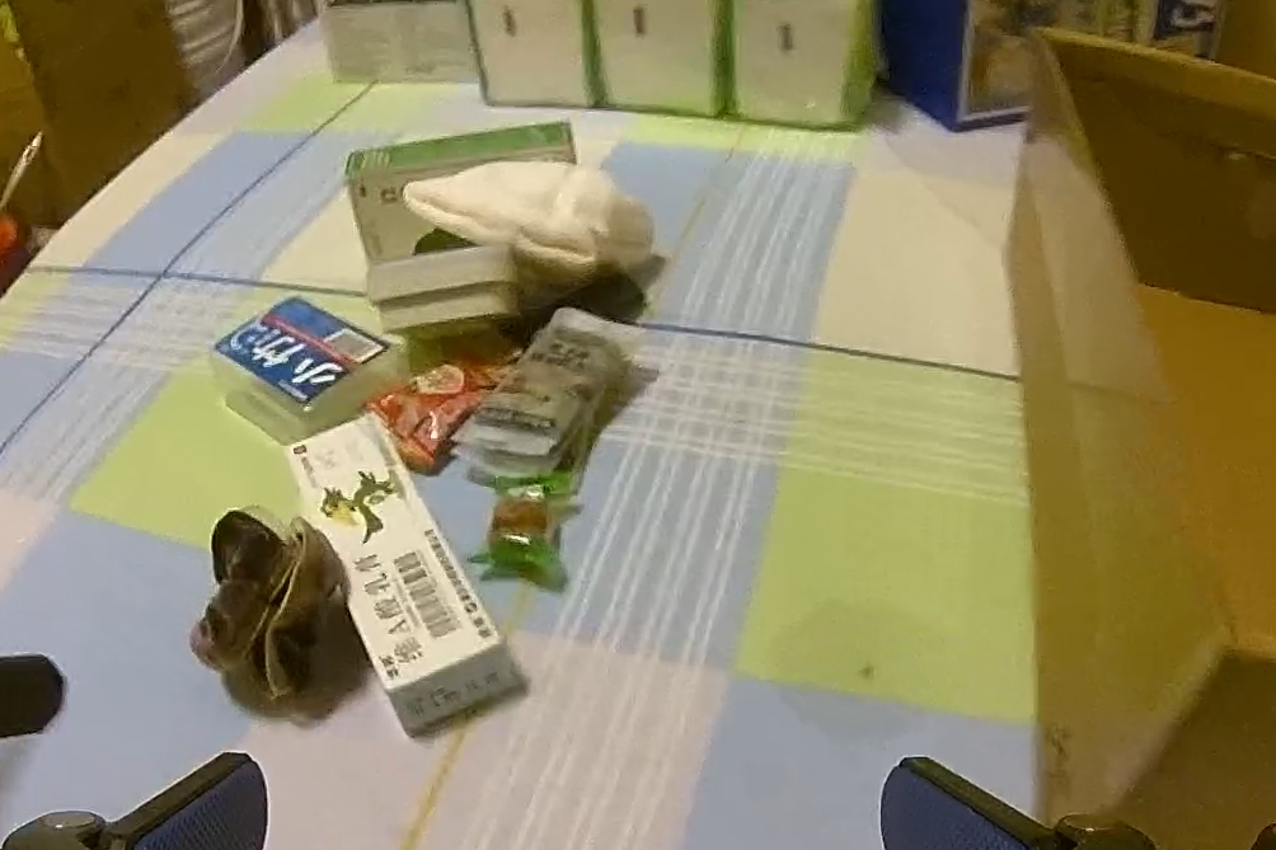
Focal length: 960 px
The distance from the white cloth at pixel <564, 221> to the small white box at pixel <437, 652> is 8.0 in.
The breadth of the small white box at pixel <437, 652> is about 1.4 in.
